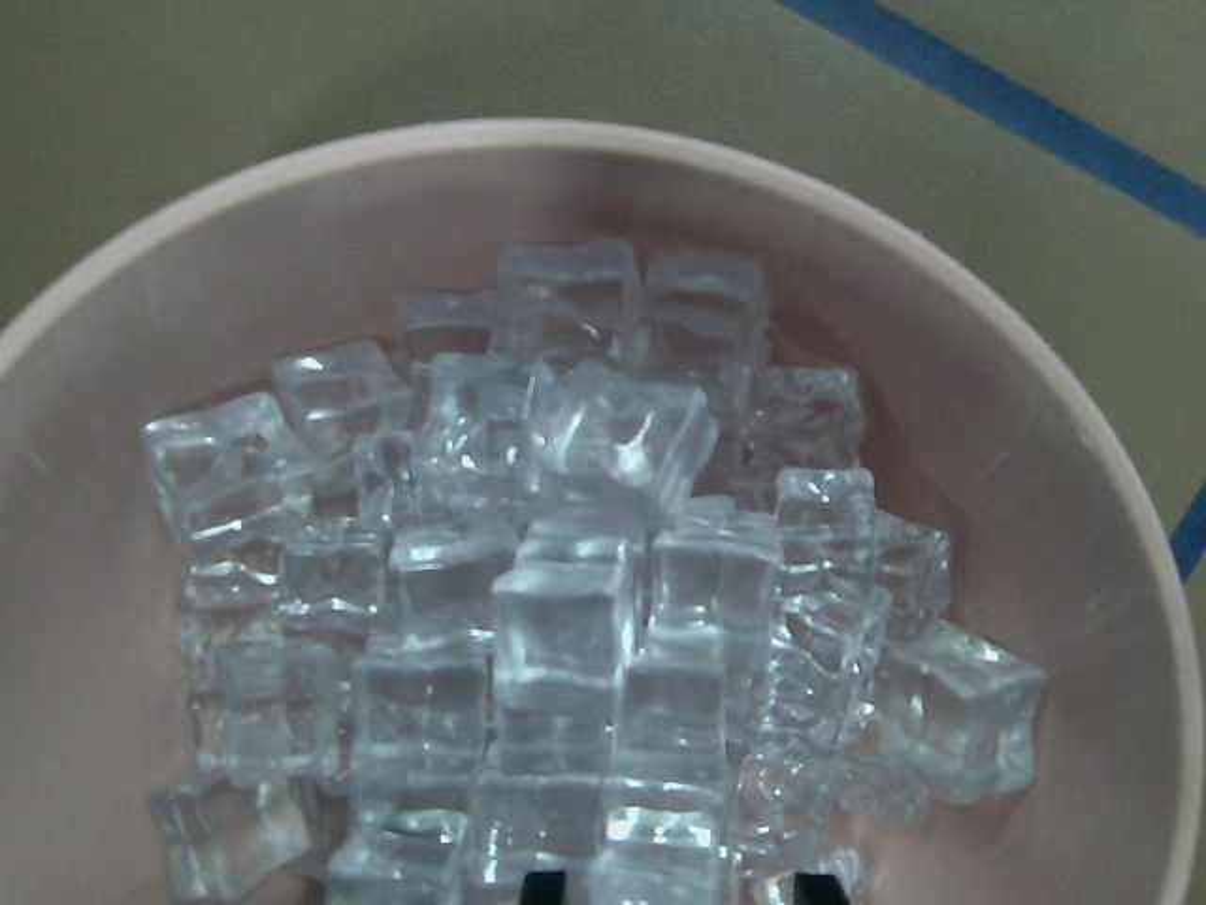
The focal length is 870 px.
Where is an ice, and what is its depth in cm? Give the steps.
Location: (228, 834)
Edge pixels: (169, 849), (302, 816)
Apparent size = √((302 − 169)² + (849 − 816)²) = 137 px
Real size ≈ 2.7 cm
Depth = focal length × real size ÷ apparent size = 870 × 2.7 ÷ 137 = 17.1 cm
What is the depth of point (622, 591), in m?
0.154
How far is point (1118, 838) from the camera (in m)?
0.141
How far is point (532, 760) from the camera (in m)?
0.167
